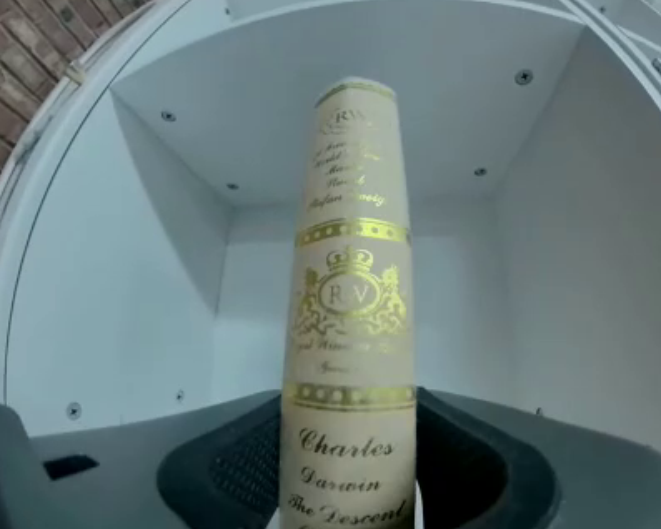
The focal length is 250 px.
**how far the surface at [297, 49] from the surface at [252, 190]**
8.1 inches

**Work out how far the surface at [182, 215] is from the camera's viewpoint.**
11.1 inches

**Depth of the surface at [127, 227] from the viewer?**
8.3 inches

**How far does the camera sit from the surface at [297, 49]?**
5.8 inches

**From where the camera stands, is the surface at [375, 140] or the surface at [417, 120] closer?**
the surface at [375, 140]

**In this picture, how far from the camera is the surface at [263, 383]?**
12.3 inches

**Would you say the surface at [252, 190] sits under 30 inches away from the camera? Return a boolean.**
true

